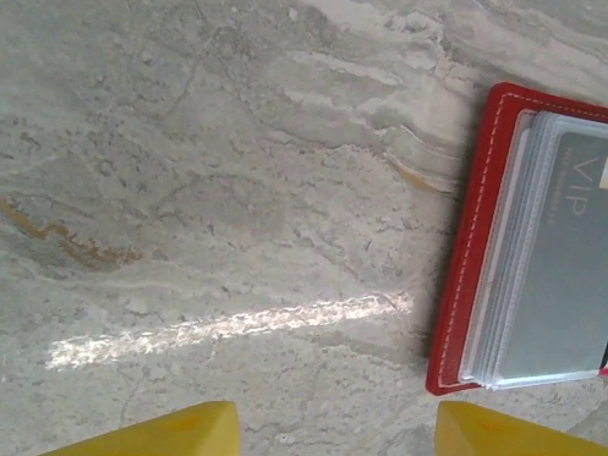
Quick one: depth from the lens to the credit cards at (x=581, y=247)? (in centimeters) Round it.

16 cm

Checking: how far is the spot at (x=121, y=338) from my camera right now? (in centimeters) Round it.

13 cm

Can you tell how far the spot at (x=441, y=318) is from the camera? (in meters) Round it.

0.16 m

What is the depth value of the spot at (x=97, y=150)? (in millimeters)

117 mm

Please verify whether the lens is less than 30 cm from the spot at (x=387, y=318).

Yes

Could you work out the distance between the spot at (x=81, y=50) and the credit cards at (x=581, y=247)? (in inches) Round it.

6 in

